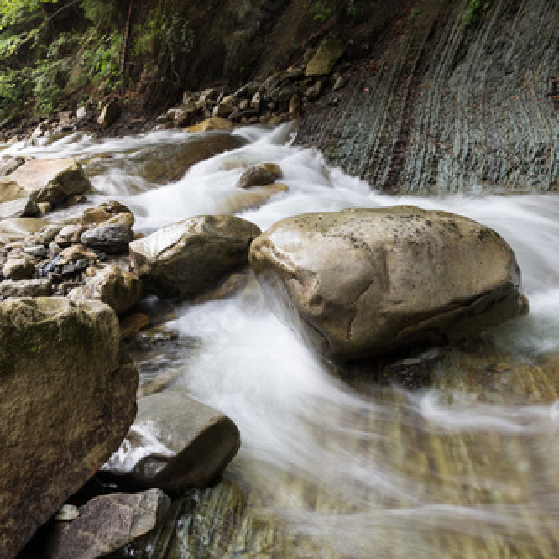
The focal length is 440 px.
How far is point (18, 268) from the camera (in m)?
4.854
